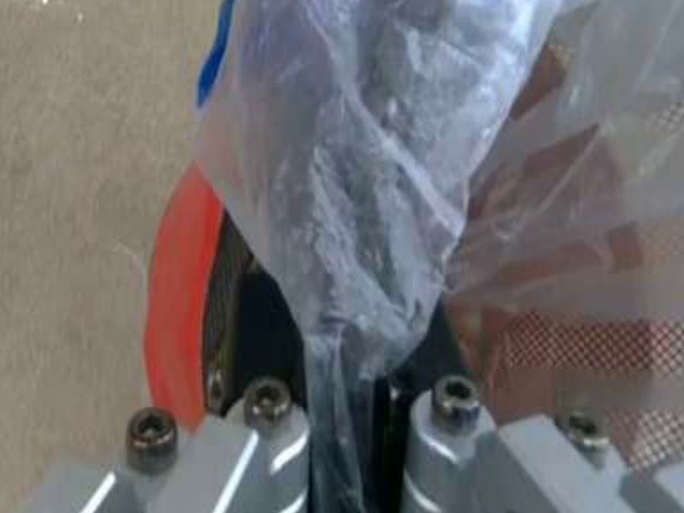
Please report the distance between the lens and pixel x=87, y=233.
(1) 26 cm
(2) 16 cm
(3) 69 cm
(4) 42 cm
4

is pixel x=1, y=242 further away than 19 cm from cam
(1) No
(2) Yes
2

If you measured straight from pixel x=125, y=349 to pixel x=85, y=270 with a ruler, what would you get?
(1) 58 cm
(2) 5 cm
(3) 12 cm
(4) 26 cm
2

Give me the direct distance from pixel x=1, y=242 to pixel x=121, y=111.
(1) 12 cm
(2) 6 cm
1

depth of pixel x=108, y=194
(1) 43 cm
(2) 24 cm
1

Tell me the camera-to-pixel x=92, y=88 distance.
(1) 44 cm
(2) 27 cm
1

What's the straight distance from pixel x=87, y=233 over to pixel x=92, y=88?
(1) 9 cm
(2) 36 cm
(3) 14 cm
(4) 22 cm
1

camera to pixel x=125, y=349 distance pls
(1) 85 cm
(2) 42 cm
2

